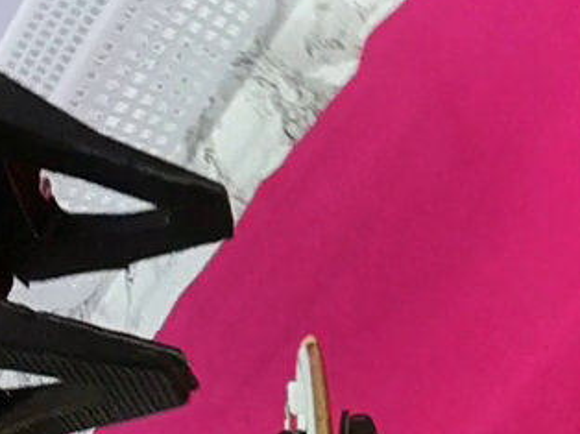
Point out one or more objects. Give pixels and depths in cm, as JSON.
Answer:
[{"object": "round brooch", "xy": [313, 388], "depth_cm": 9.6}]

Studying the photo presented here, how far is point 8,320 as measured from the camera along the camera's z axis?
10.3cm

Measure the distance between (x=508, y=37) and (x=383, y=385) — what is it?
15.5cm

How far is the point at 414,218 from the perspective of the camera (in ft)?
0.875

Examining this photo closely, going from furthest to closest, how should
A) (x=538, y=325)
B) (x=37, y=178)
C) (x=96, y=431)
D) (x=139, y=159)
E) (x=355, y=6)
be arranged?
1. (x=96, y=431)
2. (x=355, y=6)
3. (x=538, y=325)
4. (x=37, y=178)
5. (x=139, y=159)

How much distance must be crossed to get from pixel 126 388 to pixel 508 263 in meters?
0.162

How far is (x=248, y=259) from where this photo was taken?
336mm

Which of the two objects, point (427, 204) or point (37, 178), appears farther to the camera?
point (427, 204)

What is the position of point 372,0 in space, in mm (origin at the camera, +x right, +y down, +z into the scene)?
(45, -118, 334)

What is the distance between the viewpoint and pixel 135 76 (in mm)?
359

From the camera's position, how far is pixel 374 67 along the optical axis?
312mm

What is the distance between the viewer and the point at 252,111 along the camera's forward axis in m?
0.381

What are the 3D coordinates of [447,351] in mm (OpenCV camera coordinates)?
(60, 52, 236)

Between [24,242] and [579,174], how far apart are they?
0.611 feet

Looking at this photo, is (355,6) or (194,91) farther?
(194,91)

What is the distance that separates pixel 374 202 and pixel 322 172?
40 mm

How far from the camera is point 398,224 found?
0.892 ft

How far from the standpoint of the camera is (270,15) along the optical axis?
39.4 centimetres
